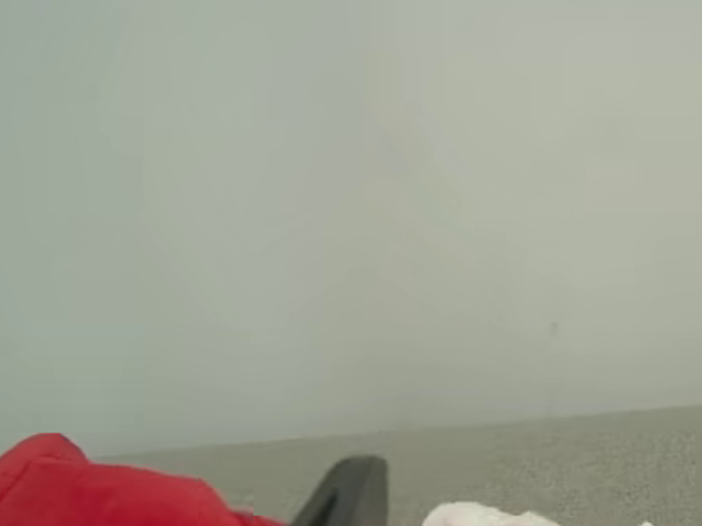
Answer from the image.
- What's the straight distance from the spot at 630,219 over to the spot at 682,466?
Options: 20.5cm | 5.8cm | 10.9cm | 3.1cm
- 20.5cm
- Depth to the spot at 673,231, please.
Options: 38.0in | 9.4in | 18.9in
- 18.9in
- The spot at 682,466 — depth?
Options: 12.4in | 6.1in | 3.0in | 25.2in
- 12.4in
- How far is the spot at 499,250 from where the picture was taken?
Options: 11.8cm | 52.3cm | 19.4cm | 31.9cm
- 52.3cm
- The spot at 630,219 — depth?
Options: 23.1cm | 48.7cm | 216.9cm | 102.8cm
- 48.7cm
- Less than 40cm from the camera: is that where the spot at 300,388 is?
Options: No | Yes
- No
